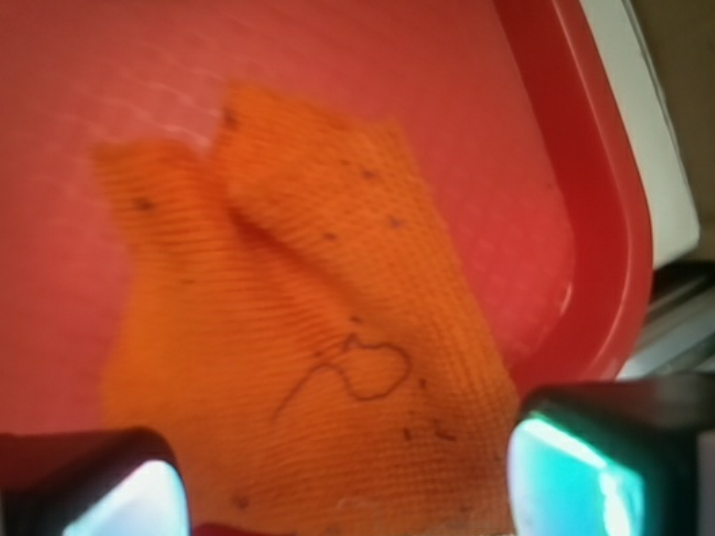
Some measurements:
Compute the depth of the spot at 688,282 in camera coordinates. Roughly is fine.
0.16 m
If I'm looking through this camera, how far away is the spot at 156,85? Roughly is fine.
0.11 m
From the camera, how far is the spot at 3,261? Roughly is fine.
0.10 m
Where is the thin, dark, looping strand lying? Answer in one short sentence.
It is lying on the orange fabric.
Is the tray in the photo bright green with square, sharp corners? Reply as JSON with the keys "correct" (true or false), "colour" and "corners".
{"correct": false, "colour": "red", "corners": "rounded"}
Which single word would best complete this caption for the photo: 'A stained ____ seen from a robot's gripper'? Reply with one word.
Cloth
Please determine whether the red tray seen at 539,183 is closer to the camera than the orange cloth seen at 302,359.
Nope
